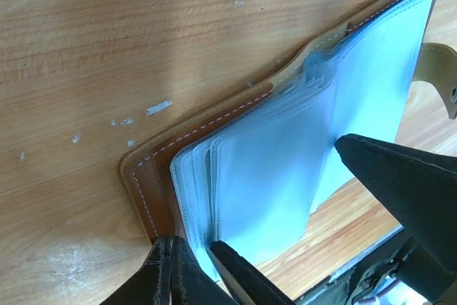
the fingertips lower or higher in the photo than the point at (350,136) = lower
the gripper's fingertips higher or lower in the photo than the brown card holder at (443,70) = lower
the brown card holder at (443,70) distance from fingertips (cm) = 15
